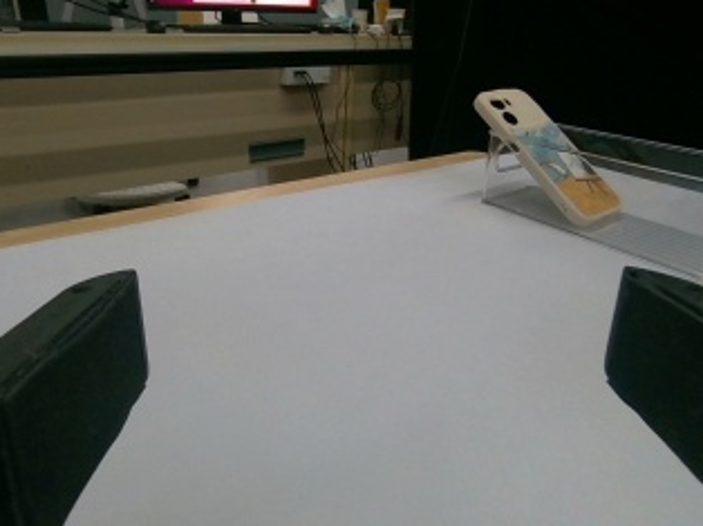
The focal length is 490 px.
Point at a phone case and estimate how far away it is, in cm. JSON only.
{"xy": [580, 193], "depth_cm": 44.6}
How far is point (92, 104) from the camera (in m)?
1.31
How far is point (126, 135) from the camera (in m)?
1.39
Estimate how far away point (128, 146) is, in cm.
141.2
